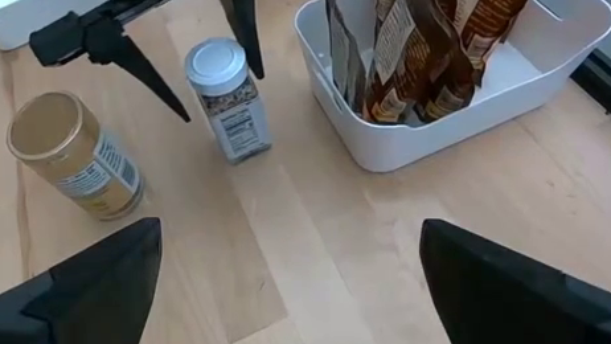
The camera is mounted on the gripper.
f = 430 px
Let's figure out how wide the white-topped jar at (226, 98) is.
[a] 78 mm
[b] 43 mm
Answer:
[b] 43 mm
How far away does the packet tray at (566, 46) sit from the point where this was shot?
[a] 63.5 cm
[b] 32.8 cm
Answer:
[b] 32.8 cm
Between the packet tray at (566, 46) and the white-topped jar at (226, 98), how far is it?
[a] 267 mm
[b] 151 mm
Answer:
[a] 267 mm
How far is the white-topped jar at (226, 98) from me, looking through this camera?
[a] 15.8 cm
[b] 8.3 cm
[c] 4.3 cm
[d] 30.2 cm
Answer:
[d] 30.2 cm
